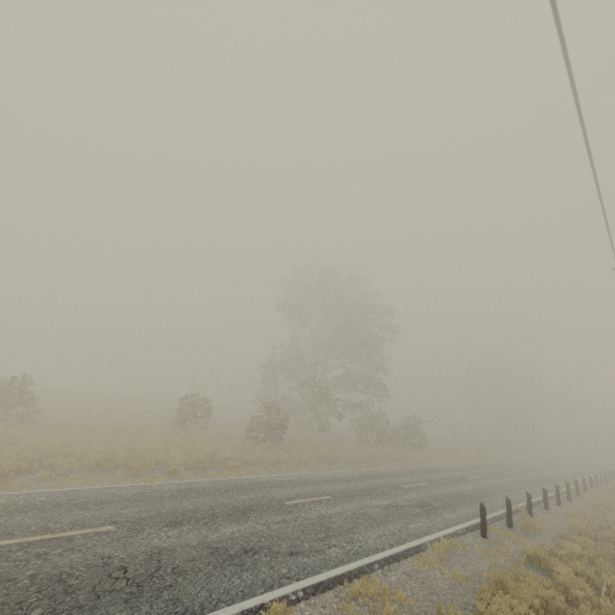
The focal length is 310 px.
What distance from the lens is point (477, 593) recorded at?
7.04 m

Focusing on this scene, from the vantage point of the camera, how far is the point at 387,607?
19.2ft

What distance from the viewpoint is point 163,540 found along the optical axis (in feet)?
22.8

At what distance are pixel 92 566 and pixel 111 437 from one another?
13130mm

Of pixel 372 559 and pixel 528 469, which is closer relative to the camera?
pixel 372 559

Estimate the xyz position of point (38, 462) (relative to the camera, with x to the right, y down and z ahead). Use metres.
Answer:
(-9.91, 5.73, 11.34)

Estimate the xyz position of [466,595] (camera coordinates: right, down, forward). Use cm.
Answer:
(357, 646, 691)

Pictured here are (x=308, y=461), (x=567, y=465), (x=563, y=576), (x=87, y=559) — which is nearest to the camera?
(x=87, y=559)

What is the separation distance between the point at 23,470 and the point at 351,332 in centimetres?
2336

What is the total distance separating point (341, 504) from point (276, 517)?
3.10 meters

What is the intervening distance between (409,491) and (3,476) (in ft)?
50.8

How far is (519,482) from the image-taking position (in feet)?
67.4

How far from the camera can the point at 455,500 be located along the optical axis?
1398 cm

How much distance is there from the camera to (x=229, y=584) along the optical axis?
5820 millimetres

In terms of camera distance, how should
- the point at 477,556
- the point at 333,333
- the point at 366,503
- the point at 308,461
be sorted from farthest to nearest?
the point at 333,333
the point at 308,461
the point at 366,503
the point at 477,556

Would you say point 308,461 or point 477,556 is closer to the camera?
point 477,556

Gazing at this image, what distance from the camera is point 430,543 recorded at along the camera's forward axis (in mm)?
9195

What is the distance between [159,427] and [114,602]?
21467mm

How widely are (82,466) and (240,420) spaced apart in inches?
1063

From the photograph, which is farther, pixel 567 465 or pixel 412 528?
pixel 567 465

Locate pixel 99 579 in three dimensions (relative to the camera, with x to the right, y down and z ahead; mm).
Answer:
(-3644, 4772, 5387)

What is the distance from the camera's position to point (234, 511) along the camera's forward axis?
910cm

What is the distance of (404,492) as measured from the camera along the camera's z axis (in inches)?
549
